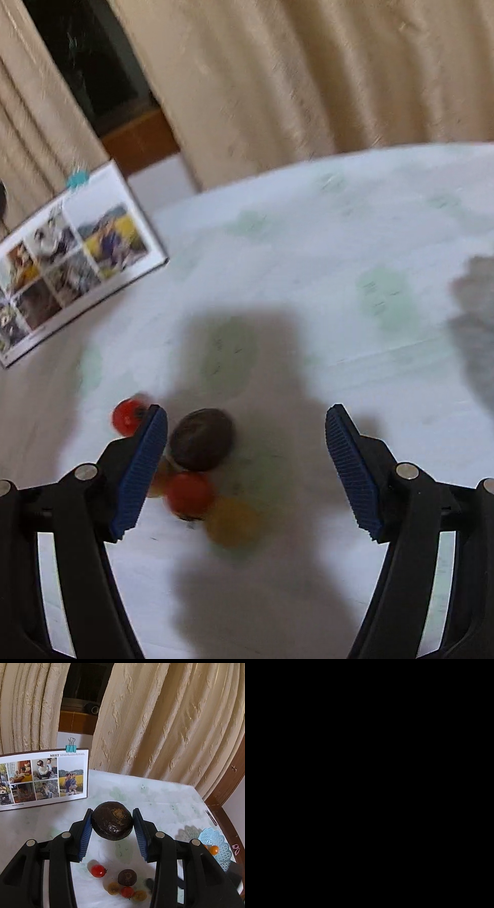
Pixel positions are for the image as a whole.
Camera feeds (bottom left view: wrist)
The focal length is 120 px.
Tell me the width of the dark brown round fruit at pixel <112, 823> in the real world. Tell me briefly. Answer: The dark brown round fruit at pixel <112, 823> is approximately 3.7 cm in width.
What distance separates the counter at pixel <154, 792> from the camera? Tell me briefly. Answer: Relative to the camera, the counter at pixel <154, 792> sits at a depth of 46.5 cm.
